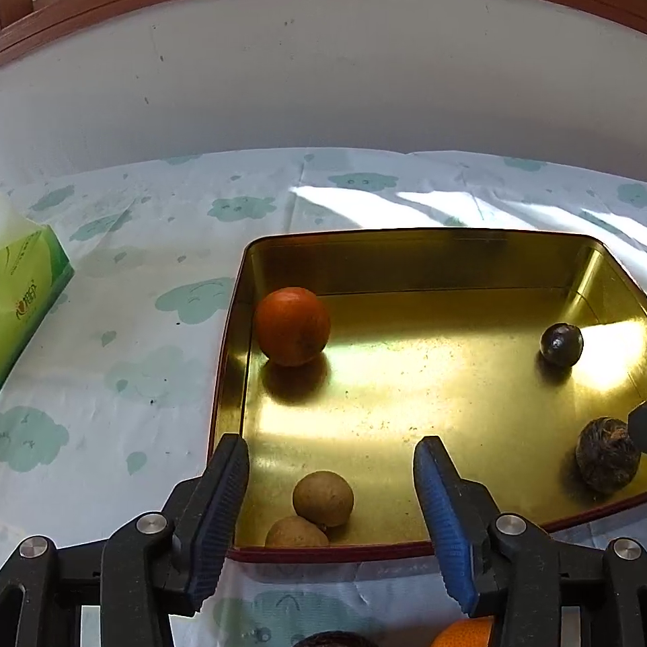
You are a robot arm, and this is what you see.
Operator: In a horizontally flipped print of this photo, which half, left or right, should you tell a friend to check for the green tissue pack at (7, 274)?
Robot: right
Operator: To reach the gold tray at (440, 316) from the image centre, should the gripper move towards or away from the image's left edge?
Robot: away from
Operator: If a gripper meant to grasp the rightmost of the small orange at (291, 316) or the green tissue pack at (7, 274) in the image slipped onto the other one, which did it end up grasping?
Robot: the green tissue pack
